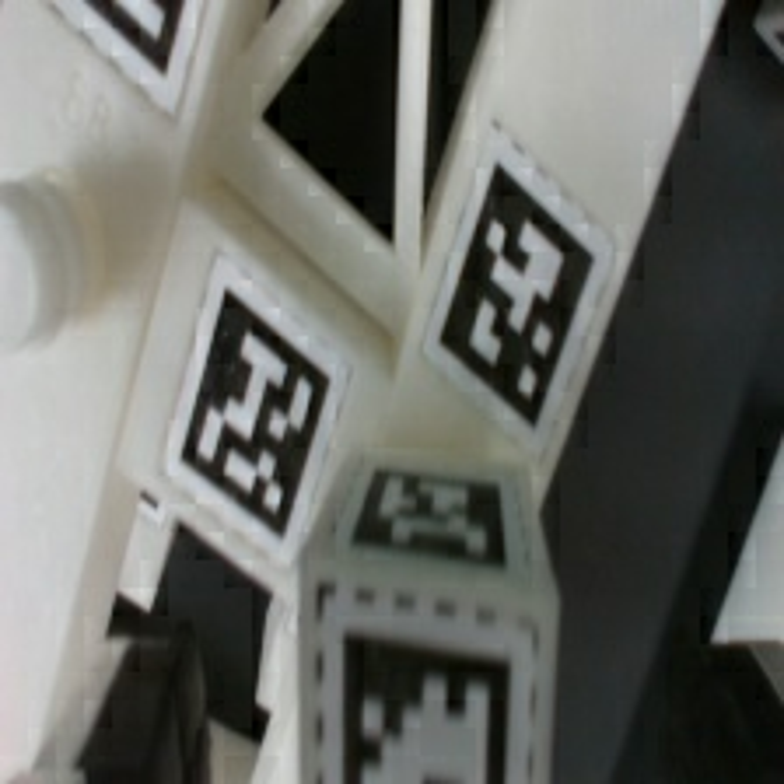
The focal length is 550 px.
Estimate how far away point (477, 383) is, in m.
0.10
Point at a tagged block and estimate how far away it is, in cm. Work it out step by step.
Position in the image: (428, 628)
Endpoints: (302, 621), (554, 621)
Apparent size = 554 - 302 = 252 px
True size ≈ 3.1 cm
Depth = focal length · true size / apparent size = 550 · 3.1 / 252 = 6.8 cm
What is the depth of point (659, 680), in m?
0.22
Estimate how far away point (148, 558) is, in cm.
17.7
